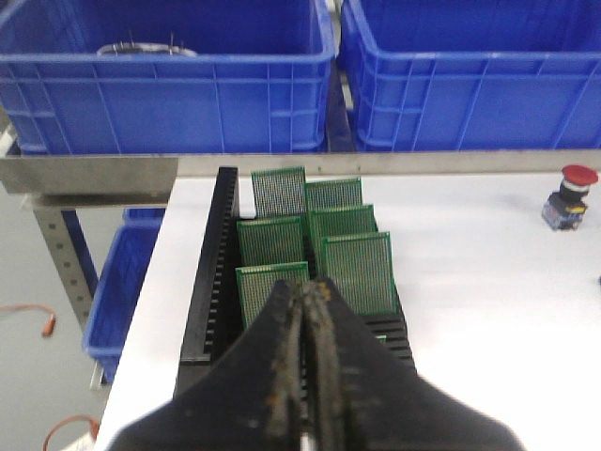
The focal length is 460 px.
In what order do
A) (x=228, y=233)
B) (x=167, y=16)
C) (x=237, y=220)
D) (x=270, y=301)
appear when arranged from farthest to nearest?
(x=167, y=16) > (x=237, y=220) > (x=228, y=233) > (x=270, y=301)

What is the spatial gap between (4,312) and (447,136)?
118.7cm

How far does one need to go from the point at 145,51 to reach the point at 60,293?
815 mm

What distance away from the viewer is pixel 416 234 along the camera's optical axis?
0.548 meters

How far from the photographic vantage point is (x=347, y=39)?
685 millimetres

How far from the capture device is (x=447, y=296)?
0.476 m

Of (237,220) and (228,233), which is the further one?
(237,220)

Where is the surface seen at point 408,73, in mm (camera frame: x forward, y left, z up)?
(539, -125, 154)

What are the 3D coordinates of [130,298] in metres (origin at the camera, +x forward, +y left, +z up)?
(0.987, 0.361, -0.195)

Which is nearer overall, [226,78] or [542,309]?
[542,309]

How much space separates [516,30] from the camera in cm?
80.0

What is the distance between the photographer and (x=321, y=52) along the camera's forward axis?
0.538 metres

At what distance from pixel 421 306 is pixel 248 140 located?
0.972 ft

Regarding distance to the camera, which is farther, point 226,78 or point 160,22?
point 160,22

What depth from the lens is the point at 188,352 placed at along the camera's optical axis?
0.306 meters

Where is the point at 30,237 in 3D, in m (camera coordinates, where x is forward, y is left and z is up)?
(1.431, 0.829, -0.094)

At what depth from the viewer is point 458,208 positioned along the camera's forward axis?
1.934ft

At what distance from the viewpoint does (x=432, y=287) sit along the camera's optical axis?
0.485 meters

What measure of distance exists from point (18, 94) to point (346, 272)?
1.385ft

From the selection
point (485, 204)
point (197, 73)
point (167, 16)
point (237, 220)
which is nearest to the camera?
point (237, 220)

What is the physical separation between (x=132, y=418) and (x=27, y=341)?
0.960 m

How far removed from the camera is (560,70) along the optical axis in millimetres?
555

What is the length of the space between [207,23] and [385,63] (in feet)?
1.220
